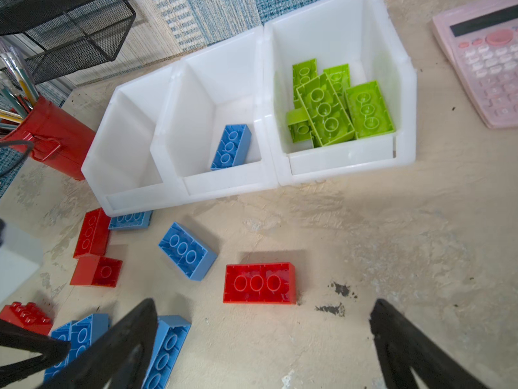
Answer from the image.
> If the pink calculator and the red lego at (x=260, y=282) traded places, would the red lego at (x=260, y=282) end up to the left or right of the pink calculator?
Right.
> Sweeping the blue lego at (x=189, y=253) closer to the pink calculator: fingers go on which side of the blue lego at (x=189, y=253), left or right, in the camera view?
Left.
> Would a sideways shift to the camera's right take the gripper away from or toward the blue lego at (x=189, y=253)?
Away from.
